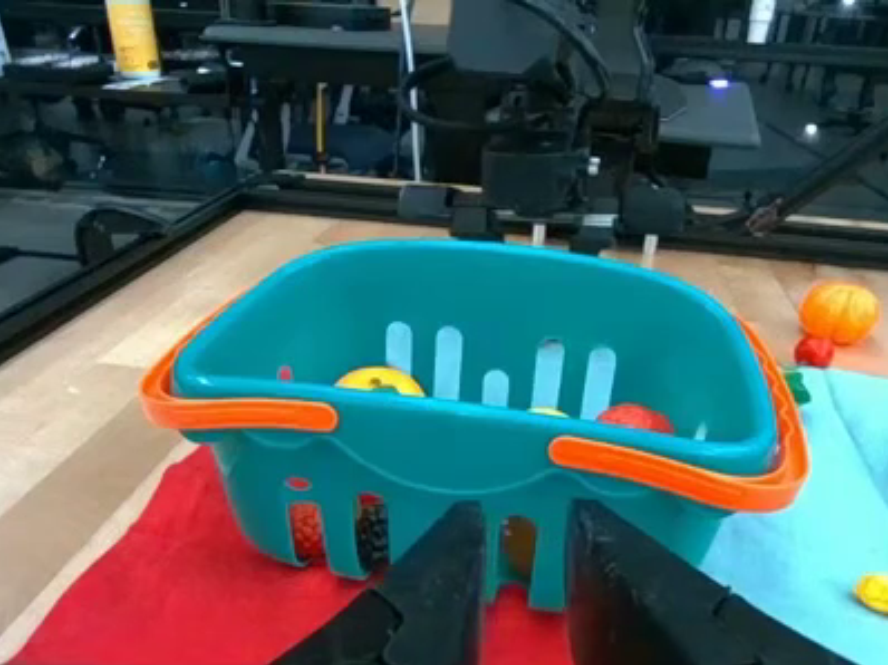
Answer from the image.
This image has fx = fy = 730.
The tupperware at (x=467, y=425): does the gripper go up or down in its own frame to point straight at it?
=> down
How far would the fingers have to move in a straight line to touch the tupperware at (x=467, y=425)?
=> roughly 116 mm
